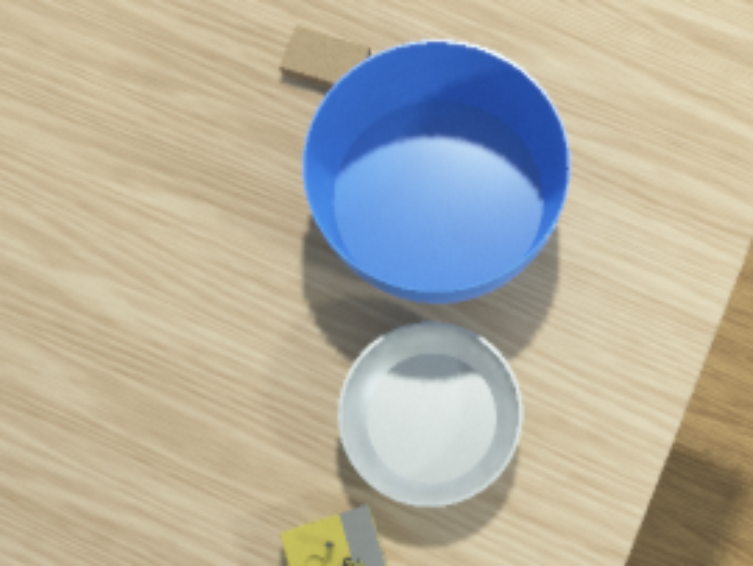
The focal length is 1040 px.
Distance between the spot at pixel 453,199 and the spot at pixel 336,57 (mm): 169
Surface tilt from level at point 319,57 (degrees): 0
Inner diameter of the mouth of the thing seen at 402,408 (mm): 142
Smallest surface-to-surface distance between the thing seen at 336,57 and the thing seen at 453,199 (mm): 25
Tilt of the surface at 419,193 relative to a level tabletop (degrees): 0
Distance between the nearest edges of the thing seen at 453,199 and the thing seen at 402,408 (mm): 16
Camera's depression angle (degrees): 75
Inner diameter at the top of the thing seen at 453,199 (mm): 211
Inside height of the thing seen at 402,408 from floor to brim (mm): 33
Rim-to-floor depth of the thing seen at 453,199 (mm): 87
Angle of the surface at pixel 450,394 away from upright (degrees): 90
